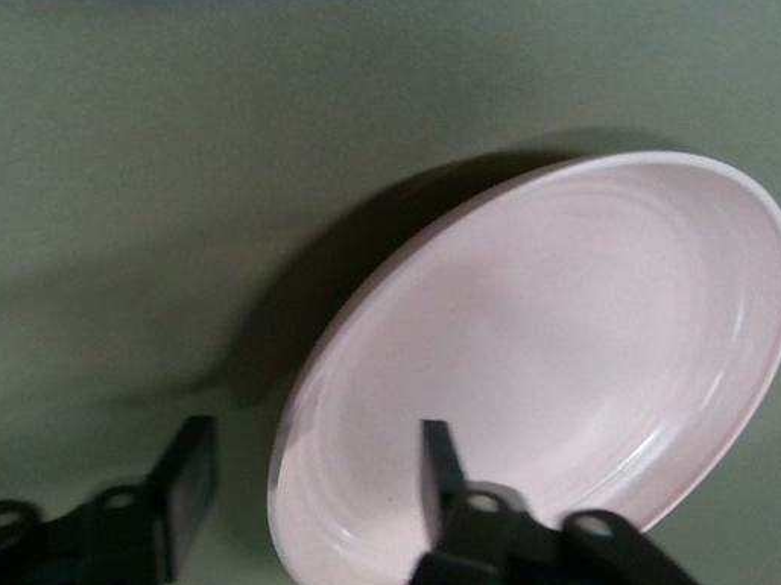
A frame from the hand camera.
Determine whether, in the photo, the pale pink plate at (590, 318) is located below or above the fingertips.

above

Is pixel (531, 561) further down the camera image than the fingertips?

yes

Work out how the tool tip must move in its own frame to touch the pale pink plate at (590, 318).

95 millimeters to the right / 32 millimeters up / 50 millimeters forward

